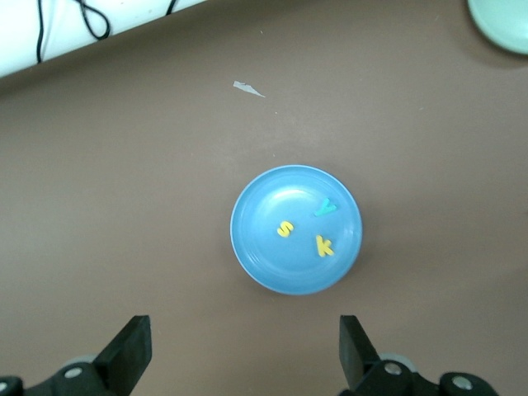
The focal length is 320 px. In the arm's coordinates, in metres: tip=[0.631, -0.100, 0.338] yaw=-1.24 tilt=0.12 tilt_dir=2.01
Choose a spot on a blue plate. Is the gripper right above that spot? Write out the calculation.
Blue plate: pixel (256, 247)
Going straight down, the gripper lands at: (286, 219)
Error right in the image: about -0.047 m
Error up in the image: about -0.044 m
Image right, in the arm's axes = (cos(yaw), sin(yaw)) = (cos(-1.24), sin(-1.24)) = (0.325, -0.946)
Image up, in the arm's axes = (-sin(yaw), cos(yaw)) = (0.946, 0.325)
Move = error right * image right + error up * image up = -0.047 * (0.325, -0.946) + (-0.044) * (0.946, 0.325) = (-0.057, 0.030) m
Goal = tip + move = (0.631, -0.100) + (-0.057, 0.030) = (0.574, -0.070) m
Distance to move = sqrt((-0.057)^2 + 0.030^2) = 0.064 m
Lined up (within 0.02 m)? 0.064 >= 0.02, so no
